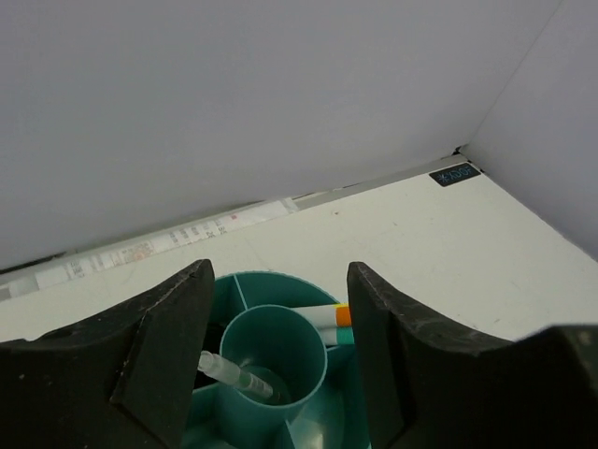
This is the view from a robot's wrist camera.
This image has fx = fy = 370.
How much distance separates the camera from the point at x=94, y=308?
roughly 0.328 meters

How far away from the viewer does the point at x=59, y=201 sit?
roughly 0.340 meters

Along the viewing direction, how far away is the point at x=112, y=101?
roughly 0.301 meters

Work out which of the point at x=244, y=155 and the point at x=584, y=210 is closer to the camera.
the point at x=244, y=155

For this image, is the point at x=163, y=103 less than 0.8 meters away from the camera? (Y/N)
Y

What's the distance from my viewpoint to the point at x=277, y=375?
roughly 0.280 meters

